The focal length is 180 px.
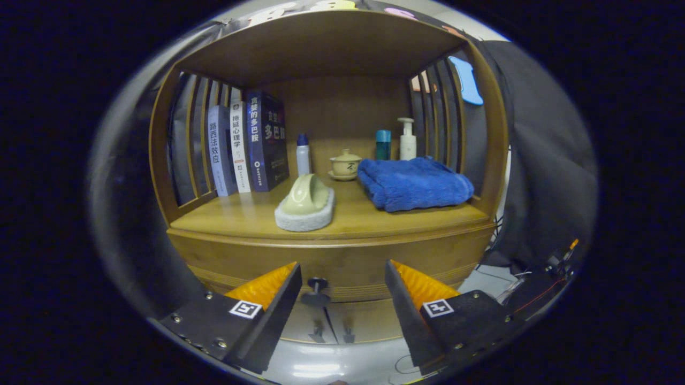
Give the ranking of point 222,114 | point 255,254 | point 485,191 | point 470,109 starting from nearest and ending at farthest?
point 255,254 → point 485,191 → point 222,114 → point 470,109

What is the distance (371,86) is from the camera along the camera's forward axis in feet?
1.399

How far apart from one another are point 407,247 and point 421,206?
79 millimetres

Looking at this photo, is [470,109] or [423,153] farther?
[470,109]

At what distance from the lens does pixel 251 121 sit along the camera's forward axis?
0.304 metres

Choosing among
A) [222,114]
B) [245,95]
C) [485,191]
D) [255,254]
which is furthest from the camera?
[245,95]

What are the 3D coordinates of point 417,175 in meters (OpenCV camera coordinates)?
(0.109, -0.042, 0.249)

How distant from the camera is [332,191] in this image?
28.2 cm

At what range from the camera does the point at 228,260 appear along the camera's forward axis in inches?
7.55

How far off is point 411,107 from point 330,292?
573 millimetres

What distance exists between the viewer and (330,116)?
460 mm

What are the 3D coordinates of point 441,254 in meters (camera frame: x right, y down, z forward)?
(0.130, 0.085, 0.202)

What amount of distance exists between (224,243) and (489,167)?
39.4 centimetres

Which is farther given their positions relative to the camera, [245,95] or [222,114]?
[245,95]

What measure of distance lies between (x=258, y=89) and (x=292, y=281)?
0.606 m

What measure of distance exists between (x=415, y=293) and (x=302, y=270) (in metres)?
0.149

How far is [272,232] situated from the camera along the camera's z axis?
195 millimetres

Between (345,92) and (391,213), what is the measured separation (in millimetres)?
443

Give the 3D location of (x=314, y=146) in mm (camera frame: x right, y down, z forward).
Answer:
(-92, -180, 490)

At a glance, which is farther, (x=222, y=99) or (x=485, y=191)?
(x=222, y=99)

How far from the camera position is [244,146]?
1.081 feet

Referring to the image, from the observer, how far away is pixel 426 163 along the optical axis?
0.332 metres

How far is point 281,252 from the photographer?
18.5cm
